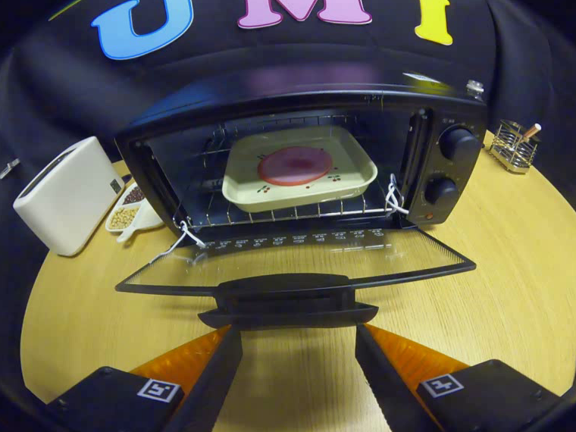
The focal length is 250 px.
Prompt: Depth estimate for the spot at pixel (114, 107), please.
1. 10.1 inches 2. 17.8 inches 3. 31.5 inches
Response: 2.

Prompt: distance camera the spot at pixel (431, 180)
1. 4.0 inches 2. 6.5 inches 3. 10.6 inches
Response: 2.

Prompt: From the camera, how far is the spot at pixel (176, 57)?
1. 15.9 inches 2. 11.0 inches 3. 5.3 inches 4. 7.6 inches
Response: 1.

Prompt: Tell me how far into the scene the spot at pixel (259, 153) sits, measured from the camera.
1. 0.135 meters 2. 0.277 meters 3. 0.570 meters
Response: 2.

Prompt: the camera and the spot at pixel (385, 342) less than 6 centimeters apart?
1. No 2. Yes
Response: 1.

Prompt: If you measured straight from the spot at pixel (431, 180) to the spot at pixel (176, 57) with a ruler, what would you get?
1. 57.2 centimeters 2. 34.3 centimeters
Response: 1.

